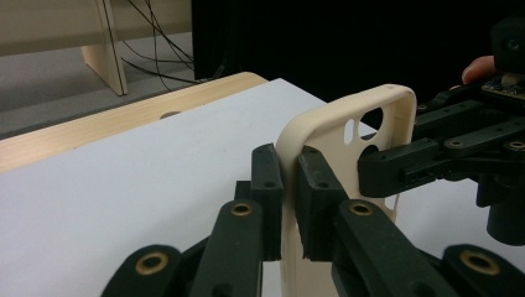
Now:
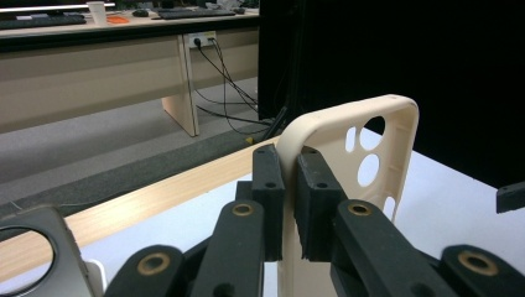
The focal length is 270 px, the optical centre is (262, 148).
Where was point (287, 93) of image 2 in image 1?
[225, 50]
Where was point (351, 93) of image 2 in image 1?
[289, 53]
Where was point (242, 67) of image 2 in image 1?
[174, 18]
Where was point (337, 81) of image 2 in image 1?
[276, 39]
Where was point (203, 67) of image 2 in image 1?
[127, 13]
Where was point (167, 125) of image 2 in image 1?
[89, 81]
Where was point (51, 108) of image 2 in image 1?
out of view
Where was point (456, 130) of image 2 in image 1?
hidden
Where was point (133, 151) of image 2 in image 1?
[43, 110]
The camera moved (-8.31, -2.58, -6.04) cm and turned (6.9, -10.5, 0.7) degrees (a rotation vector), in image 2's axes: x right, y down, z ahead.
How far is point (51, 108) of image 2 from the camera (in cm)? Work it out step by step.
In image 1: out of view, so can't triangulate
Depth ≈ 134.1 cm
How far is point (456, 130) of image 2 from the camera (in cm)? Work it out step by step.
In image 1: hidden, so can't triangulate
Depth ≈ 95.5 cm
